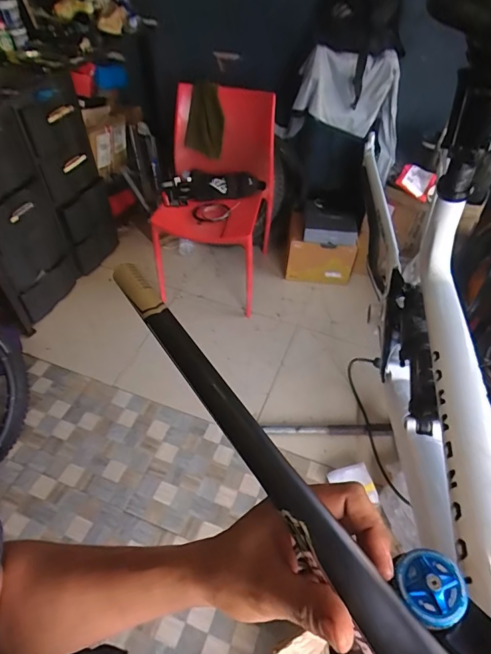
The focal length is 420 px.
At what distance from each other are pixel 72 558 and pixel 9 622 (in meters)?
0.059

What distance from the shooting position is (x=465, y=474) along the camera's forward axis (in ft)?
1.203

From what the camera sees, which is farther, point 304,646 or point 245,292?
point 245,292

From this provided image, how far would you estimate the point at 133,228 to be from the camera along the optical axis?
7.590 ft

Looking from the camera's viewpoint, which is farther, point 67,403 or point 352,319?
point 352,319

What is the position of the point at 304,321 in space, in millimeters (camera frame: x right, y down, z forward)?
(275, -23, 1971)

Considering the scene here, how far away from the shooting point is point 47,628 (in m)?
0.327

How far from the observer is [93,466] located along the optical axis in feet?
4.908

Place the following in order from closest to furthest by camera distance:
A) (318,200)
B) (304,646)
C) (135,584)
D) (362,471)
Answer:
(135,584) < (304,646) < (362,471) < (318,200)

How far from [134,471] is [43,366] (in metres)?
0.626

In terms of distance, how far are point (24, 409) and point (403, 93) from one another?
195.2 centimetres

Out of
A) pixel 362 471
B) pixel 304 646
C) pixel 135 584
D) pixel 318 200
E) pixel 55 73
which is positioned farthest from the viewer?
pixel 318 200

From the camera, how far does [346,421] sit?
1650 mm

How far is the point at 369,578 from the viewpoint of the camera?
228 mm

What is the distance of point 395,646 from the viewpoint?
21.4 cm

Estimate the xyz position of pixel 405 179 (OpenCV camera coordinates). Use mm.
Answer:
(663, -613, 1765)

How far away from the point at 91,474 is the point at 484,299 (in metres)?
1.483

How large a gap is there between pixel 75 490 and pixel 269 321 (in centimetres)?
101.0

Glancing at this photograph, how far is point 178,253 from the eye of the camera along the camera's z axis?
87.87 inches

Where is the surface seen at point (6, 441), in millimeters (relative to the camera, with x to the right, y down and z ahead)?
(-865, 413, 1536)

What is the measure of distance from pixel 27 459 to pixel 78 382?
0.343 meters

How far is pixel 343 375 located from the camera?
1.708m

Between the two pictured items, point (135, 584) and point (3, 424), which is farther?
point (3, 424)
